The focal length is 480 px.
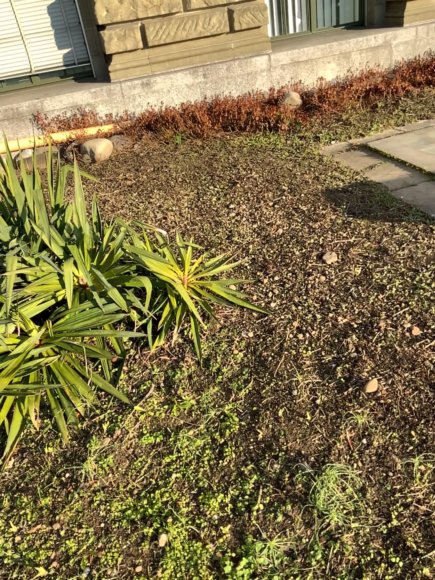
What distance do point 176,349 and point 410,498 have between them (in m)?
1.07

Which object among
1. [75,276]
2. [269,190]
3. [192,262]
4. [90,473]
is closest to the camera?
[90,473]

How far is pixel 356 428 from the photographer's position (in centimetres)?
161

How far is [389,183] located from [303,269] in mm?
1334

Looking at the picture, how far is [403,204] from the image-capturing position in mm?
3039

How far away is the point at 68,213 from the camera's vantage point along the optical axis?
89.7 inches

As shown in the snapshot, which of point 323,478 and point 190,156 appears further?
point 190,156

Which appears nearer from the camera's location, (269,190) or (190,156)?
(269,190)

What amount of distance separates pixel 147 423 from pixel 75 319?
1.88 feet

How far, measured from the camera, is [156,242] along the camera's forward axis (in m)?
2.64

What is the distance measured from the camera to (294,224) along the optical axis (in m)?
2.98

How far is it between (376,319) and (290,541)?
3.34 ft

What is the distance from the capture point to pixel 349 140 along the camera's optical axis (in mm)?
4410

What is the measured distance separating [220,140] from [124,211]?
173 centimetres

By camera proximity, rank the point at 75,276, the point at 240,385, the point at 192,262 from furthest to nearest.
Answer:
the point at 192,262
the point at 75,276
the point at 240,385

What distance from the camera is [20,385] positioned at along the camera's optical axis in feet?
6.32

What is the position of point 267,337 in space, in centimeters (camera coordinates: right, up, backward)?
(22, -23, -207)

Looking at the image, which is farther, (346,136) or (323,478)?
(346,136)

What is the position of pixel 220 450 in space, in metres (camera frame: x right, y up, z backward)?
(0.01, -0.57, -1.64)

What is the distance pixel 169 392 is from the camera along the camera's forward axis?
1.92 meters

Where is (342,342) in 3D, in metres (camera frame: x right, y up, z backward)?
(0.52, -0.24, -1.97)

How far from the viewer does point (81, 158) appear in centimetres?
469

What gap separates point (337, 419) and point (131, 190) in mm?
2741
